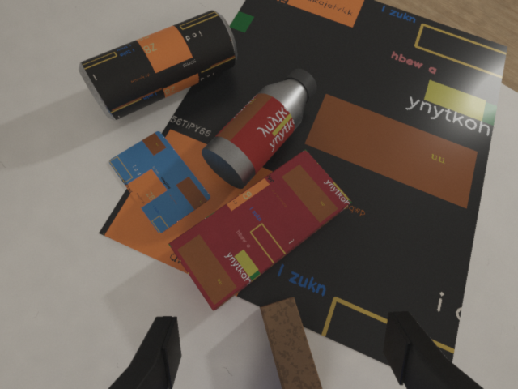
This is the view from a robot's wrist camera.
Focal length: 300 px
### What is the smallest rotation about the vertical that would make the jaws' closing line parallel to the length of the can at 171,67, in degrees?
31 degrees

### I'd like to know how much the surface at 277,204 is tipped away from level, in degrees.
0 degrees

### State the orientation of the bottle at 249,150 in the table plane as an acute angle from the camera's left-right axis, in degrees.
52 degrees

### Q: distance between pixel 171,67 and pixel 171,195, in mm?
111 mm

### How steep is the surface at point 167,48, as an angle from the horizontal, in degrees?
19 degrees

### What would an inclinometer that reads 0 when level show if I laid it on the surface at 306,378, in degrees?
0 degrees

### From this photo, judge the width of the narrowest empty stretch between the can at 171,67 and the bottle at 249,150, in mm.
44 mm

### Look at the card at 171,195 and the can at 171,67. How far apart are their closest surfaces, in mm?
24 mm

